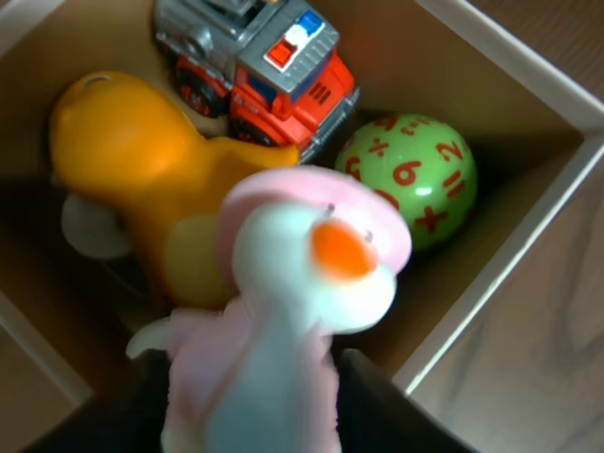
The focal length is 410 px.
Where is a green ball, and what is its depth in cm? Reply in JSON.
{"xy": [405, 155], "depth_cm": 17.5}
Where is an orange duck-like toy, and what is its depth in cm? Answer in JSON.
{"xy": [136, 162], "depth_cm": 16.9}
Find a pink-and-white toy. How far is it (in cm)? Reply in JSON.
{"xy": [315, 247], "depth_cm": 12.3}
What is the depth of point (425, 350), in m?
0.129
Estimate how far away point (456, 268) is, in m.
0.160
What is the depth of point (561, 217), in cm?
23.6
